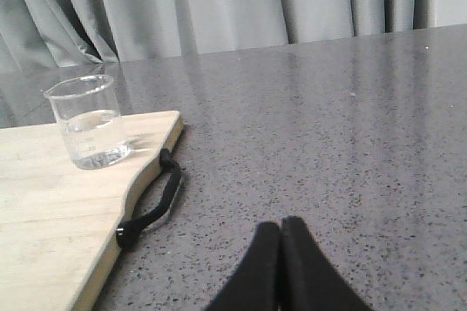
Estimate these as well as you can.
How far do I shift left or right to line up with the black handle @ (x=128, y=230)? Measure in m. left 0.091
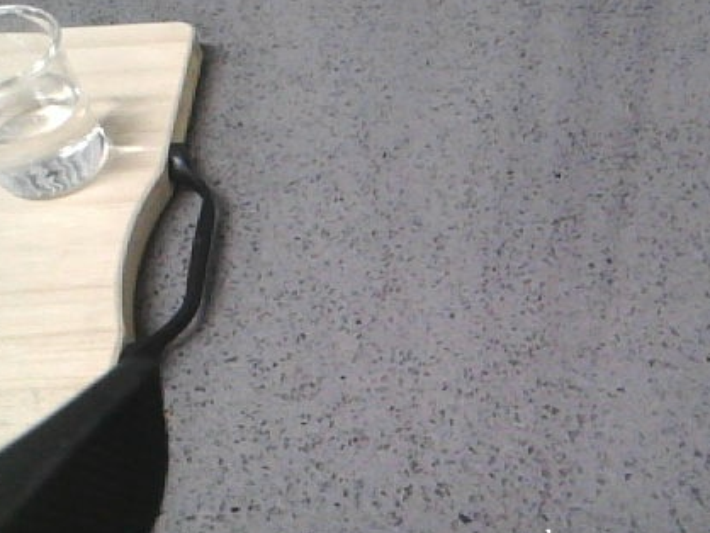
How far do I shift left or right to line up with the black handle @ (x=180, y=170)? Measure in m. left 0.114
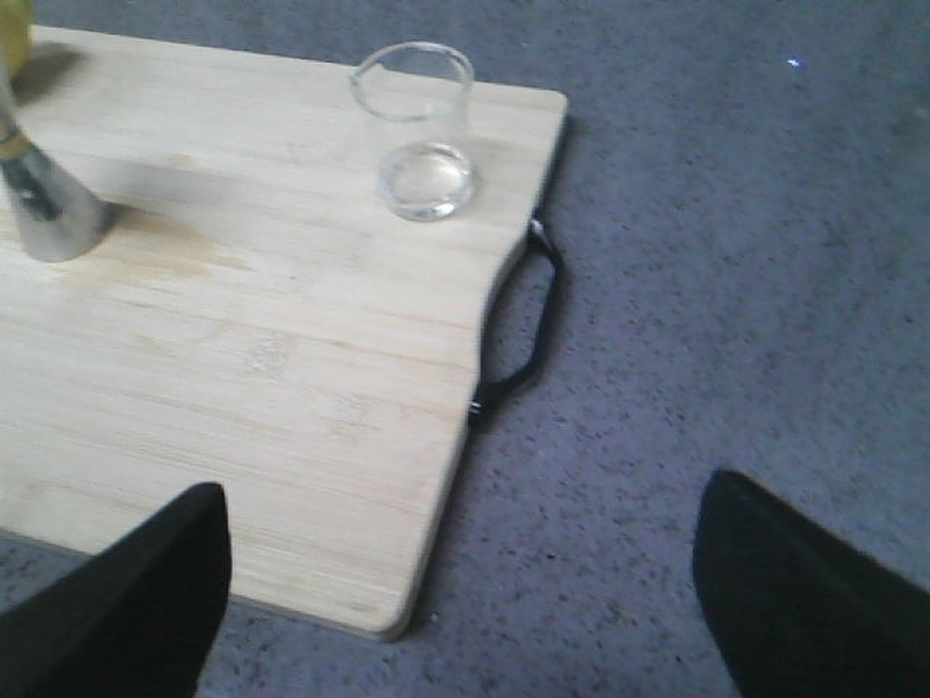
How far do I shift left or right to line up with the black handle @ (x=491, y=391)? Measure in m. right 0.010
